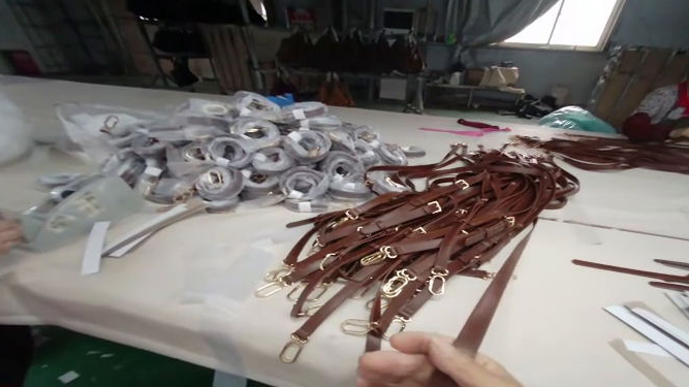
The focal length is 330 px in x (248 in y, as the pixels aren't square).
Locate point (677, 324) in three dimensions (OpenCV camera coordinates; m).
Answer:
(0.475, 0.243, 0.369)

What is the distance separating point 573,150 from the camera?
1.28 m

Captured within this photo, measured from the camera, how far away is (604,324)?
382mm

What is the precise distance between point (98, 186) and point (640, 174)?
142.1cm

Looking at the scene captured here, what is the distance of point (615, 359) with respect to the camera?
327mm

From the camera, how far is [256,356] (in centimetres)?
42.9

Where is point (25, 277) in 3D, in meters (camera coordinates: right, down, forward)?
(-0.483, 0.178, 0.571)

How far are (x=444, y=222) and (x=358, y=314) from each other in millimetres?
285

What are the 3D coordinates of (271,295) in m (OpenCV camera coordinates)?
(-0.105, 0.198, 0.480)

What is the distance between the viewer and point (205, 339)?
45.7 centimetres

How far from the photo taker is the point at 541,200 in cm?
72.8

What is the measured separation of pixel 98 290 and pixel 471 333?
1.840 feet

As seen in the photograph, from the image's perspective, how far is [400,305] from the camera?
43.3 cm

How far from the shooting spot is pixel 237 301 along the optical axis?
1.550ft

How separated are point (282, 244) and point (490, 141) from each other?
3.983 feet

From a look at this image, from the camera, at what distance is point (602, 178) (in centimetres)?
93.0
